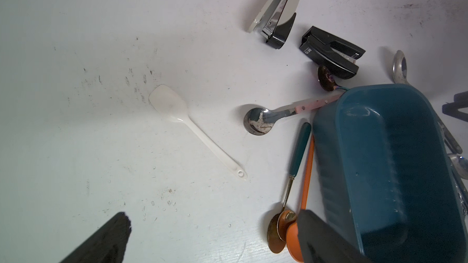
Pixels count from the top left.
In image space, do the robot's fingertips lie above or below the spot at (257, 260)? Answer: Above.
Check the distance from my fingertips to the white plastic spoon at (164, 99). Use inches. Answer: 8.0 inches.
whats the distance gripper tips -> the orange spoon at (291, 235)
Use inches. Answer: 8.5 inches.
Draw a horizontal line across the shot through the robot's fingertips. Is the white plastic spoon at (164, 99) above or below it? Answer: Above.
